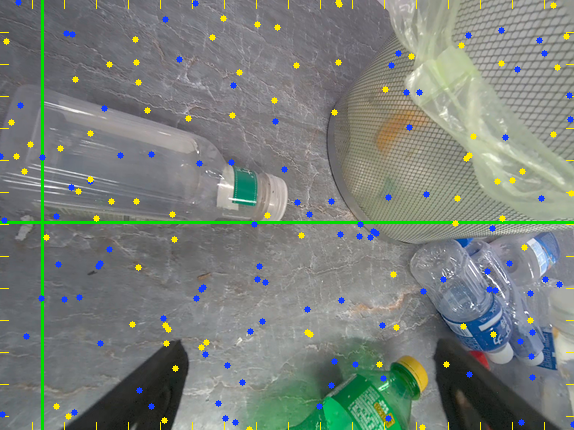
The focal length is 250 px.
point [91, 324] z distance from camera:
177 mm.
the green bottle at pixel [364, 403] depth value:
194 mm.
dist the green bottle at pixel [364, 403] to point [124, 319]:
188 mm.
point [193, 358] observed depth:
196 mm.
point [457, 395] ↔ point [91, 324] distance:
210 mm.
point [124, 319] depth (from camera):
184 mm.
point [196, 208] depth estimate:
174 mm.
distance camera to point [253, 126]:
259 mm.
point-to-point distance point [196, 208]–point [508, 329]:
349 mm.
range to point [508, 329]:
266 mm.
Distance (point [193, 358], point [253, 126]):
201 mm.
